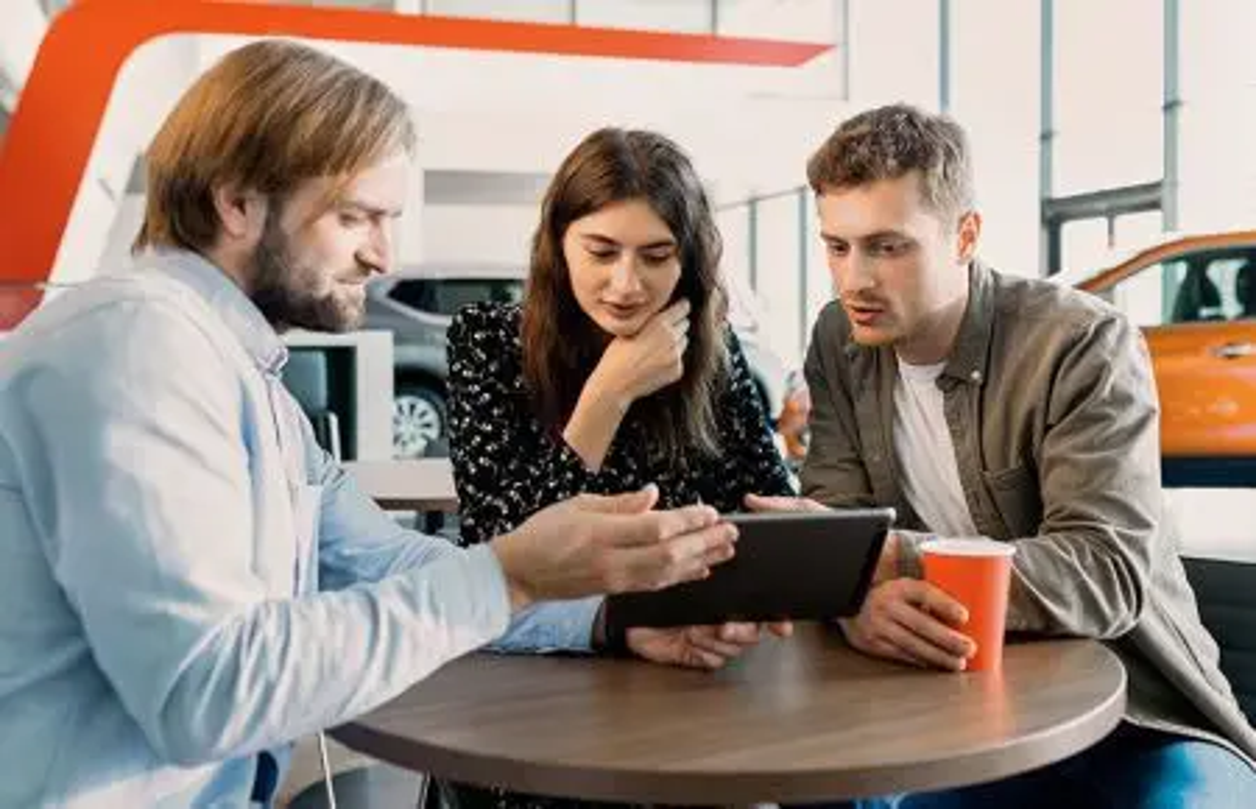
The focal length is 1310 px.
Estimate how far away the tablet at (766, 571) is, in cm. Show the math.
Endpoints: (607, 598), (871, 583)
Actual span ≈ 25.1 cm
Apparent span = sqrt((871 - 607)^2 + (598 - 583)^2) = 264 px
Distance from the camera = focal length * actual span / apparent span = 1310 * 25.1 / 264 = 124.5 cm
